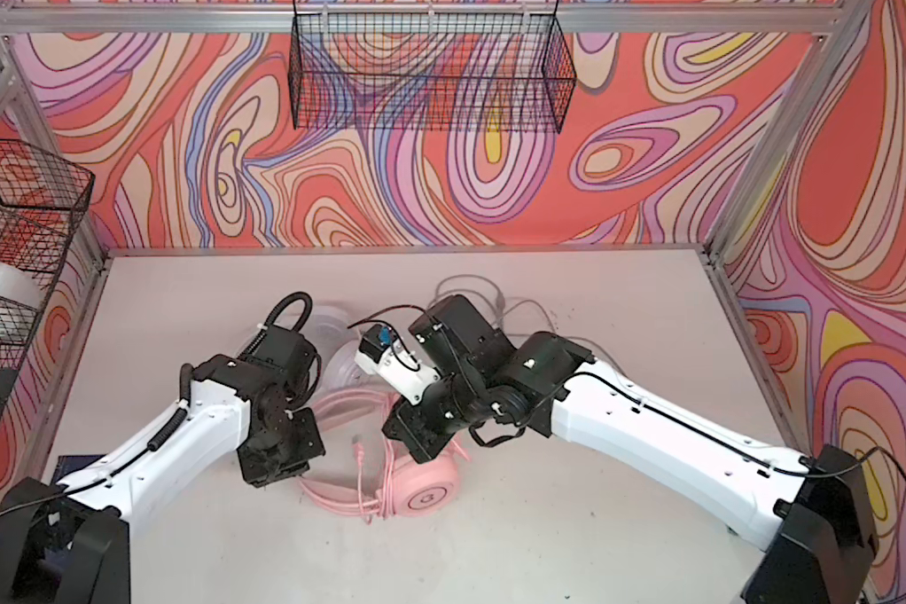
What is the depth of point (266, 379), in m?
0.629
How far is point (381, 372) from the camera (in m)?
0.711
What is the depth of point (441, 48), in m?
1.000
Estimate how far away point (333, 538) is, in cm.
88.3
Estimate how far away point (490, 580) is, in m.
0.849
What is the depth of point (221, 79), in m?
1.026
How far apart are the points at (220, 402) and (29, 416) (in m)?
0.624
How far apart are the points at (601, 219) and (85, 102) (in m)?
0.938
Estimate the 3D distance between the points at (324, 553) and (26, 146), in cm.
65.9
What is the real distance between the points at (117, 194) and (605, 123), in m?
0.866
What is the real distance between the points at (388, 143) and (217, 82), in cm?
29.5
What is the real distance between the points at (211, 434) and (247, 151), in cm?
67.6
